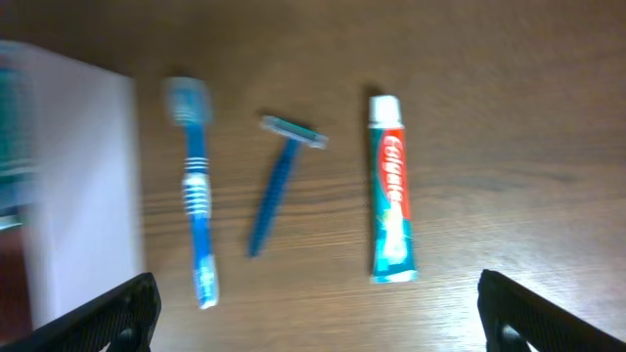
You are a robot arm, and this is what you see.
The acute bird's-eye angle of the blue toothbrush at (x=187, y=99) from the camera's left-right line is 82°.
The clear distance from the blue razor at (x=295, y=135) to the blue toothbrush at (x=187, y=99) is 29 mm.
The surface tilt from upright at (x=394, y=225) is 83°.
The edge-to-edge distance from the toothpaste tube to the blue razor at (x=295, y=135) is 34 mm.
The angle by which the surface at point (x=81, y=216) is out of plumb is 2°.
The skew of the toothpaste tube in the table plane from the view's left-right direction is 87°.
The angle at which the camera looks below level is 83°.
